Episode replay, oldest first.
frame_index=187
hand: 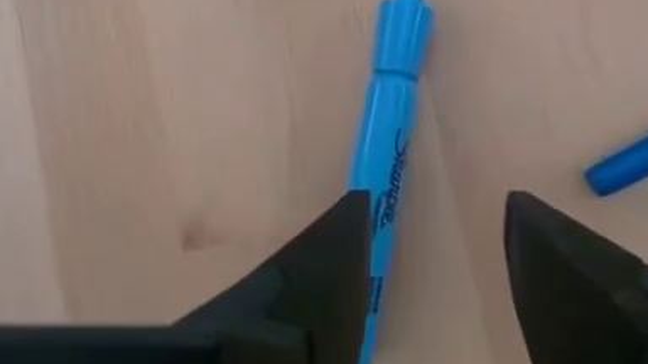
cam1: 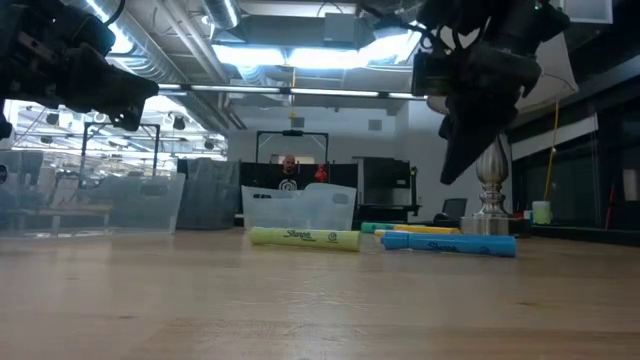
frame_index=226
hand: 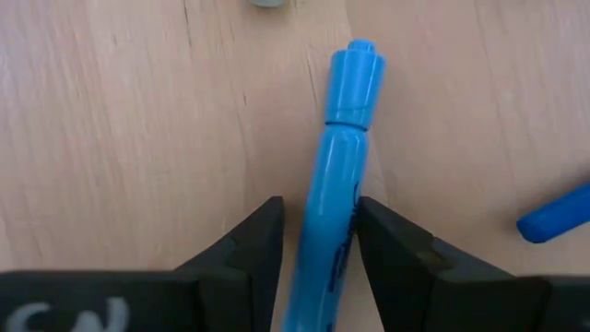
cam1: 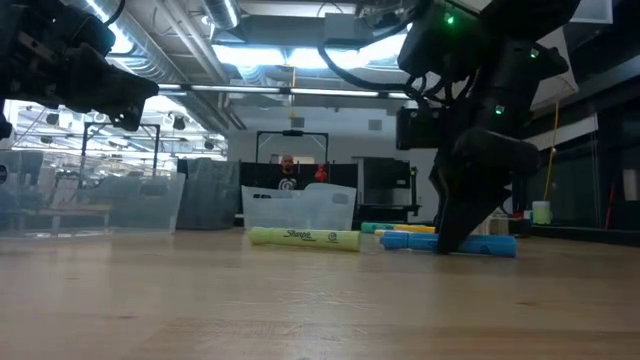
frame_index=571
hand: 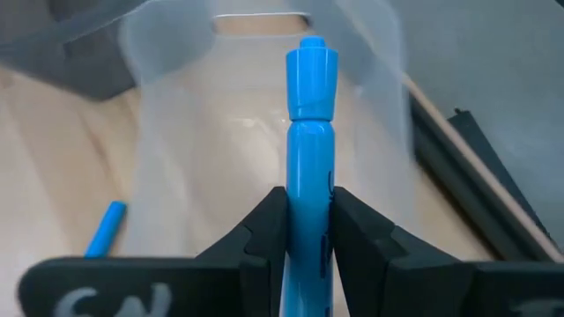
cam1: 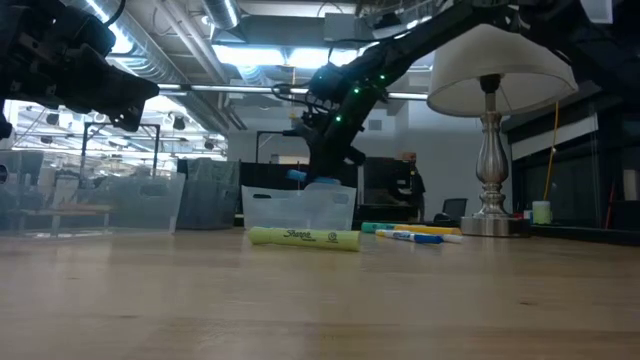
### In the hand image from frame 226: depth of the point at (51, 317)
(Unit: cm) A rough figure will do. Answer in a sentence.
The point at (51, 317) has a depth from the camera of 4 centimeters.

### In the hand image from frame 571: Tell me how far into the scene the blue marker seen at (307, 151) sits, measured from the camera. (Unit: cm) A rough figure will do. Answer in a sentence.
Along the camera's viewing axis, the blue marker seen at (307, 151) is 10 centimeters out.

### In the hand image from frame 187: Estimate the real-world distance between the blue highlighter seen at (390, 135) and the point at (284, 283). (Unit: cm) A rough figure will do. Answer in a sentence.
The distance separating the blue highlighter seen at (390, 135) and the point at (284, 283) is roughly 11 centimeters.

